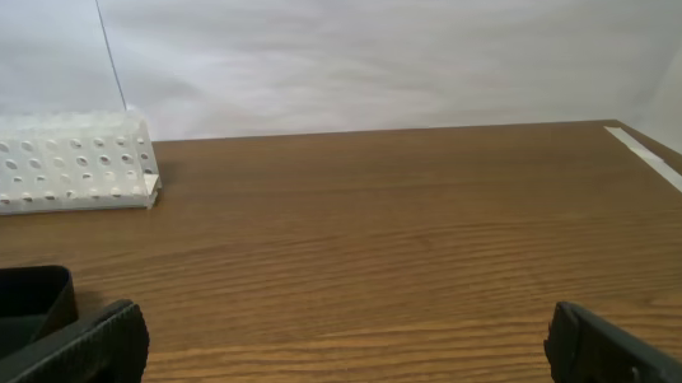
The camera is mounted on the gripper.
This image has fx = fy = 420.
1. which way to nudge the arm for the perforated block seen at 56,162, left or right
left
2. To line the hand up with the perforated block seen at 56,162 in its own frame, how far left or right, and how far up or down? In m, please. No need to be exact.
left 0.30, down 0.09
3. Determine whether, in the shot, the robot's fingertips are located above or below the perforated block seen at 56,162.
below
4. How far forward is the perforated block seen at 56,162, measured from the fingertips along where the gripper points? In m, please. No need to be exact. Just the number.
0.30
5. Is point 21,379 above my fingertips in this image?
no
